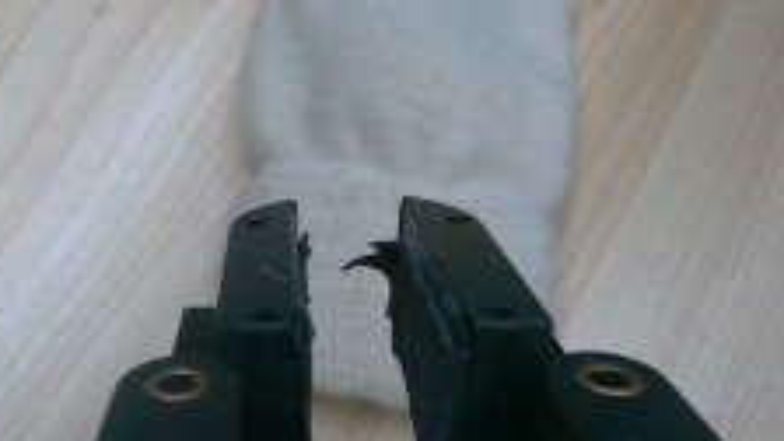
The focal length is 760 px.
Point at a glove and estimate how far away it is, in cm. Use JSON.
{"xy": [407, 96], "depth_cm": 17.7}
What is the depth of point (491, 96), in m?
0.186
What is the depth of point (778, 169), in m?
0.211
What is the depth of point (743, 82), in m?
0.223
